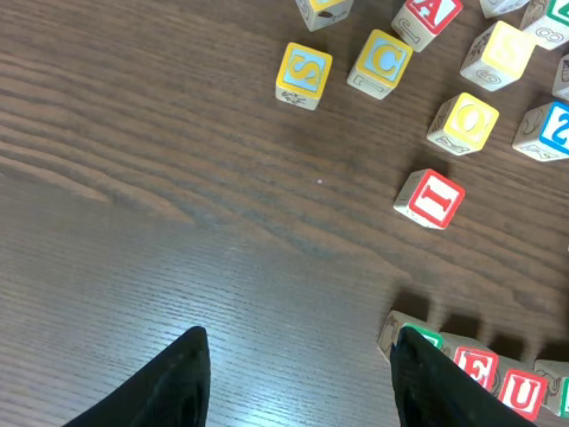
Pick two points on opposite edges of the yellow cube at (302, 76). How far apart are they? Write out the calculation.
True span ~ 3.0 cm
Edges: (280, 69), (325, 84)
Apparent span = sqrt((325 - 280)**2 + (84 - 69)**2) = 47 px
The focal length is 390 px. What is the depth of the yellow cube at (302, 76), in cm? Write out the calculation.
Distance = focal length * true span / apparent span = 390 * 3.0 / 47 = 24.9 cm
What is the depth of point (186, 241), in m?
0.27
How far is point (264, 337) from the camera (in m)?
0.28
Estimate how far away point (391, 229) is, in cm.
28.1
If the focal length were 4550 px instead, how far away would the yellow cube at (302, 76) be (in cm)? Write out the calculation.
Distance = focal length * true span / apparent span = 4550 * 3.0 / 47 = 290.4 cm
